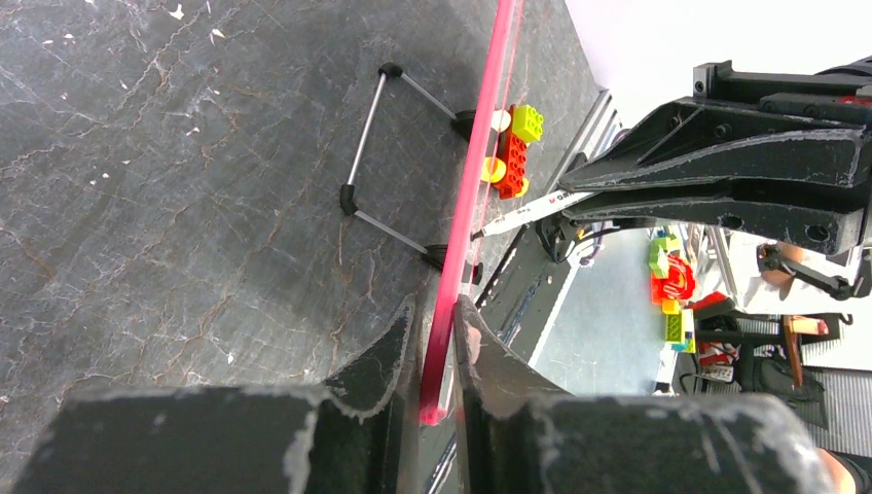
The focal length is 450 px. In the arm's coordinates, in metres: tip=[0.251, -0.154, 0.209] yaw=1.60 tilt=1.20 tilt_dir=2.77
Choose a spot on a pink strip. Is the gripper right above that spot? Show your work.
Pink strip: pixel (459, 241)
Spot straight below the gripper: (221, 311)
Offset right in the image ~ -0.002 m
Offset up in the image ~ 0.020 m
Image right, in the arm's axes = (cos(yaw), sin(yaw)) = (cos(1.60), sin(1.60)) = (-0.029, 1.000)
Image up, in the arm's axes = (-sin(yaw), cos(yaw)) = (-1.000, -0.029)
Move = offset right * image right + offset up * image up = -0.002 * (-0.029, 1.000) + 0.020 * (-1.000, -0.029) = (-0.020, -0.003) m
New position = tip + move = (0.251, -0.154) + (-0.020, -0.003) = (0.231, -0.157) m
Length of the move = sqrt((-0.020)**2 + (-0.003)**2) = 0.02022 m
Lined up (within 0.02 m)? 0.02022 >= 0.02, so no
